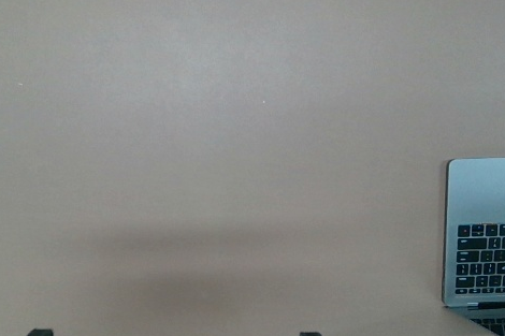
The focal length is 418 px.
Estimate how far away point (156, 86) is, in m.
0.56
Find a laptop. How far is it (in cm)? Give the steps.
Position in the image: (491, 200)
Edge pixels: (493, 158), (493, 332)
Apparent size = 332 − 158 = 174 px
Real size ≈ 22.8 cm
Depth = focal length × real size / apparent size = 418 × 22.8 / 174 = 54.8 cm
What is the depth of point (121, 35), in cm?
55.0
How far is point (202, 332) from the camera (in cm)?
59.7
